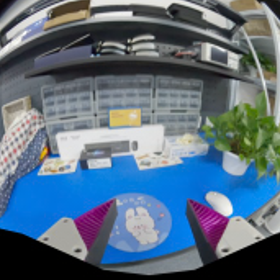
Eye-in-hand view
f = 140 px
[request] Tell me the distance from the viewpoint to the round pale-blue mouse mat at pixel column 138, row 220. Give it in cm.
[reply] Around 35.8 cm.
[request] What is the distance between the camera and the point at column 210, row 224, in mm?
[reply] Around 86 mm.
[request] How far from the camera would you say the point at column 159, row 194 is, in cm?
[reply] Around 45.9 cm.
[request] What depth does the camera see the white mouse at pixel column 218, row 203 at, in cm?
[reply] Around 35.8 cm.
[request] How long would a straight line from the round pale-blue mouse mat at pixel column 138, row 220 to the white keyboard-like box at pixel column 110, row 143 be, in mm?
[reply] Around 394 mm.
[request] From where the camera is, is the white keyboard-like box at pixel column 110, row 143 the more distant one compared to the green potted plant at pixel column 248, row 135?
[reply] Yes.
